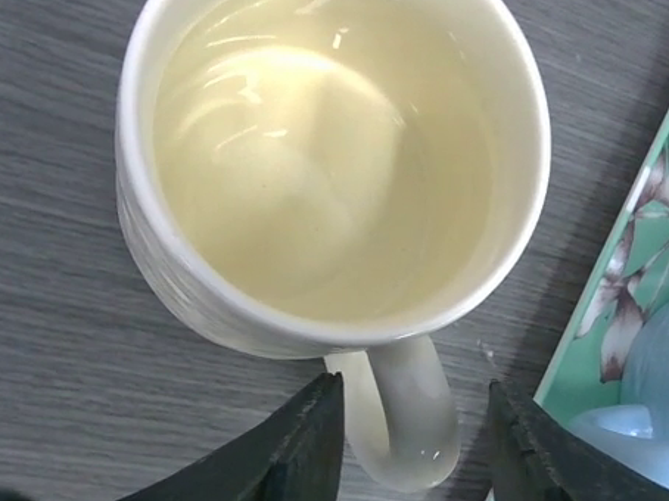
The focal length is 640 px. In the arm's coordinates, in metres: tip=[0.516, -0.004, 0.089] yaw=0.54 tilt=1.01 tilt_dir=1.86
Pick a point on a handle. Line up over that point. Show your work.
Handle: pixel (400, 403)
Going straight down, the gripper lands at: (413, 394)
Error right in the image ≈ -0.005 m
Error up in the image ≈ -0.001 m
Image right, in the arm's axes = (cos(yaw), sin(yaw)) = (cos(0.54), sin(0.54)) = (0.858, 0.514)
Image up, in the arm's axes = (-sin(yaw), cos(yaw)) = (-0.514, 0.858)
Move = error right * image right + error up * image up = -0.005 * (0.858, 0.514) + (-0.001) * (-0.514, 0.858) = (-0.004, -0.003) m
Goal = tip + move = (0.516, -0.004) + (-0.004, -0.003) = (0.512, -0.007) m
Distance to move = sqrt((-0.004)^2 + (-0.003)^2) = 0.005 m
Lined up before the move (within 0.02 m)? 0.005 < 0.02, so yes
